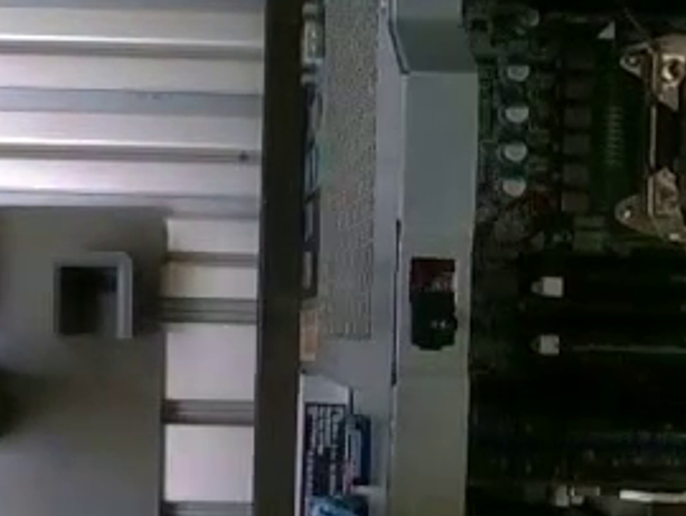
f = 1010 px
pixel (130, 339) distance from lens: 14.8 inches
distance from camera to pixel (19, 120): 14.9 inches
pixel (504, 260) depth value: 15.0 inches
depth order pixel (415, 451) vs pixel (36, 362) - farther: pixel (36, 362)
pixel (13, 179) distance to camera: 14.8 inches
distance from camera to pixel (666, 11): 15.6 inches
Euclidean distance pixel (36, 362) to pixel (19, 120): 3.7 inches
